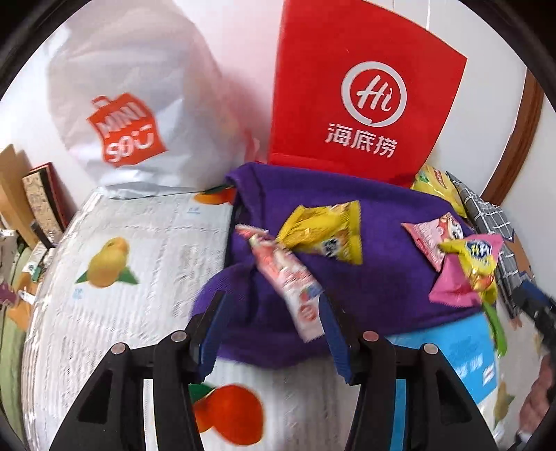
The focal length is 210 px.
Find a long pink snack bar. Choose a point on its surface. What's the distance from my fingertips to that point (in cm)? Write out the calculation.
Where the fingertips would meet: pixel (273, 296), depth ≈ 13.1 cm
Long pink snack bar: pixel (288, 276), depth ≈ 15.8 cm
Ahead = object depth - fingertip depth = 15.8 - 13.1 = 2.7 cm
Right of the fingertips ≈ 1.1 cm
Down from the fingertips ≈ -0.8 cm
Distance = √(ahead² + right² + down²) = √(2.7² + 1.1² + (-0.8)²) = 3.0 cm
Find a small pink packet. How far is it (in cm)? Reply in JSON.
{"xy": [427, 235], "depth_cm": 21.5}
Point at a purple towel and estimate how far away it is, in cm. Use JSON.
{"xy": [385, 293], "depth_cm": 19.2}
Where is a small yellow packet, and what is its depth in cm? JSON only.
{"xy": [329, 230], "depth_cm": 17.9}
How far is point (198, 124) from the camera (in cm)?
18.3
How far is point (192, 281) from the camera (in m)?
0.18
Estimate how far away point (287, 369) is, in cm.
14.3
